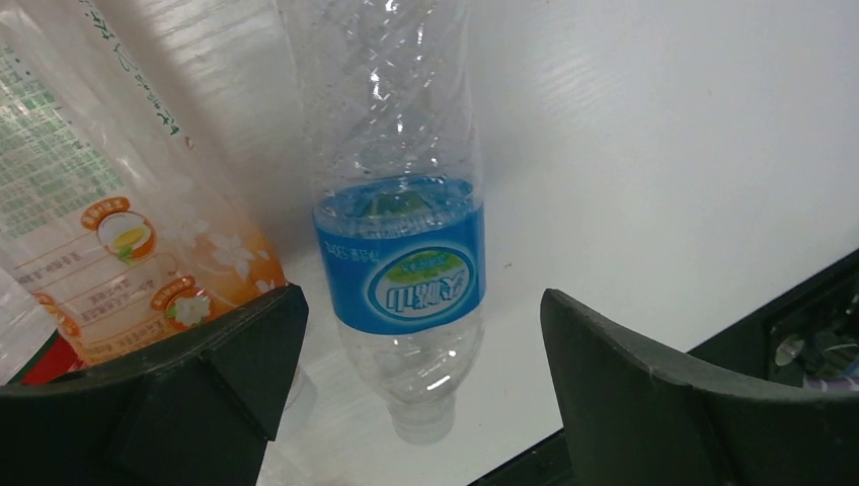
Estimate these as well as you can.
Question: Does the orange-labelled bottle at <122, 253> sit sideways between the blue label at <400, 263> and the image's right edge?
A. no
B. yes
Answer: A

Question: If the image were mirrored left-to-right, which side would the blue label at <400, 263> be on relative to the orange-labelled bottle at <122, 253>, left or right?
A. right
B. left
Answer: B

